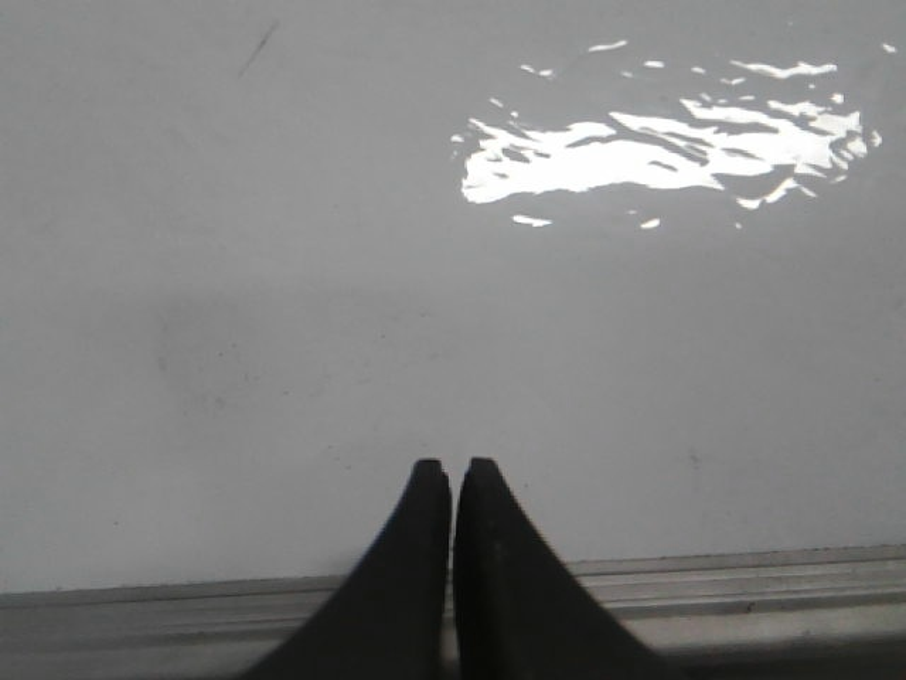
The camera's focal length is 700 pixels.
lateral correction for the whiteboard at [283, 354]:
Left.
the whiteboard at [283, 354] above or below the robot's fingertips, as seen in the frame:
Above.
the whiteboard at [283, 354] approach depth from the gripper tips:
0.062 meters.
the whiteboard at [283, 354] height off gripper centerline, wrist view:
0.001 meters up.
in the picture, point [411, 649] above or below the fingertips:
Below.
